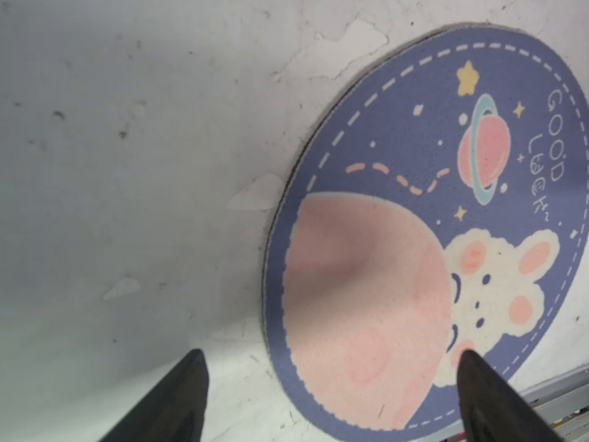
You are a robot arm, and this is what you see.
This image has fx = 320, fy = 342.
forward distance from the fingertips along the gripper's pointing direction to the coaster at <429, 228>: 5 cm
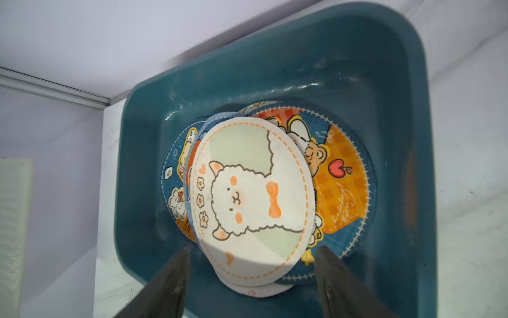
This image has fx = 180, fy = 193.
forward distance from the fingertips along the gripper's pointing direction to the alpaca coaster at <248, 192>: 10 cm
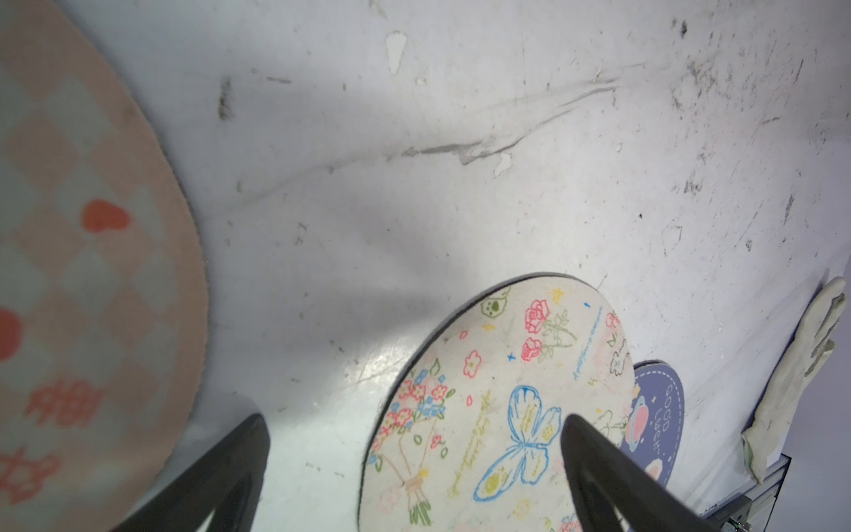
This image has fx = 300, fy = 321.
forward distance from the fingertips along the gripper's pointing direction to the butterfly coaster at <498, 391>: 4 cm
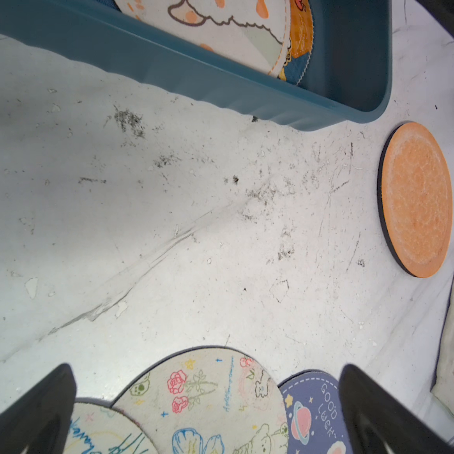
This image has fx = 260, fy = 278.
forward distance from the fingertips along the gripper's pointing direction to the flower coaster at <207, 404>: 7 cm
